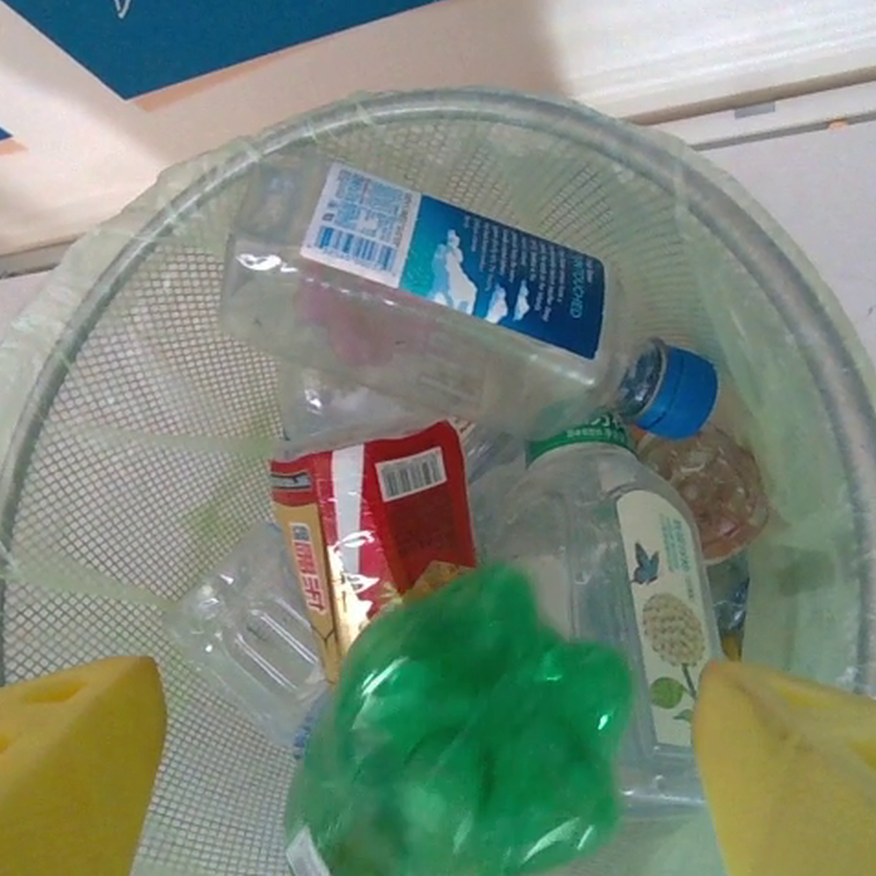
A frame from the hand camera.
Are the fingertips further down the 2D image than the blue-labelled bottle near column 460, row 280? Yep.
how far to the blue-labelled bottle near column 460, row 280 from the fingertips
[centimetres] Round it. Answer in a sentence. The blue-labelled bottle near column 460, row 280 is 13 centimetres away.
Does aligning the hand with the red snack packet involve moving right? nope
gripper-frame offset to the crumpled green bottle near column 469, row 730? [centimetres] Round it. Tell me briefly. 1 centimetre right, 4 centimetres down and 3 centimetres forward, gripper frame.
